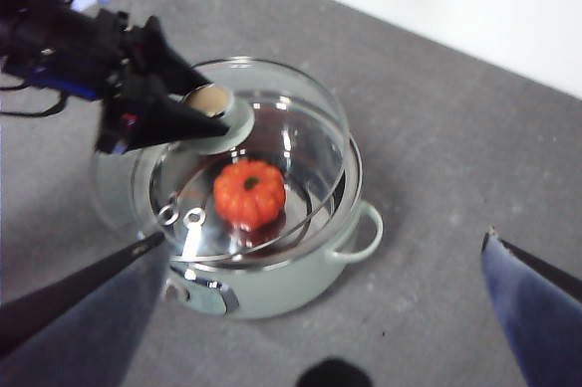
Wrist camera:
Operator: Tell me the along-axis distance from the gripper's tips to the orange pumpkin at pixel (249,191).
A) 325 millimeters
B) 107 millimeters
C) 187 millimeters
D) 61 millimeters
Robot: A)
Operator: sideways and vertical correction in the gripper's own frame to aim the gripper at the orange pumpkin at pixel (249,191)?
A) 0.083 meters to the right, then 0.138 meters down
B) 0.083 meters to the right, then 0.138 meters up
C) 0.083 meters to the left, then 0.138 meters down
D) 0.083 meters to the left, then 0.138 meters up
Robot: C)
